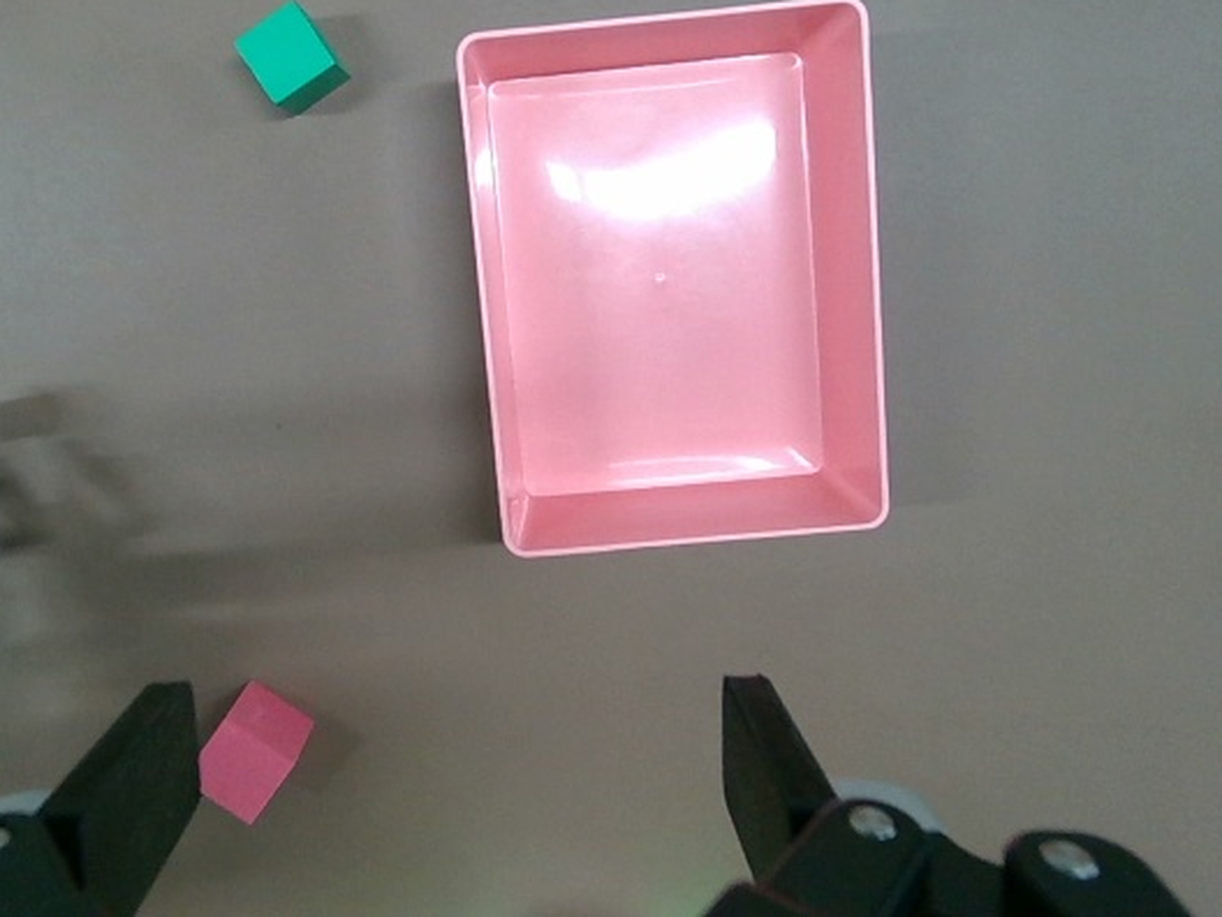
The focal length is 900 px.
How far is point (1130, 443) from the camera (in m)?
0.64
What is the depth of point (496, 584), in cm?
67.4
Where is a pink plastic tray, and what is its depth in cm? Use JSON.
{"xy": [670, 170], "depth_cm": 62.7}
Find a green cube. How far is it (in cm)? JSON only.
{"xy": [285, 49], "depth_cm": 58.0}
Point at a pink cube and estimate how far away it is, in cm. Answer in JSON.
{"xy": [253, 749], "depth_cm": 63.8}
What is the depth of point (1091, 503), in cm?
64.9
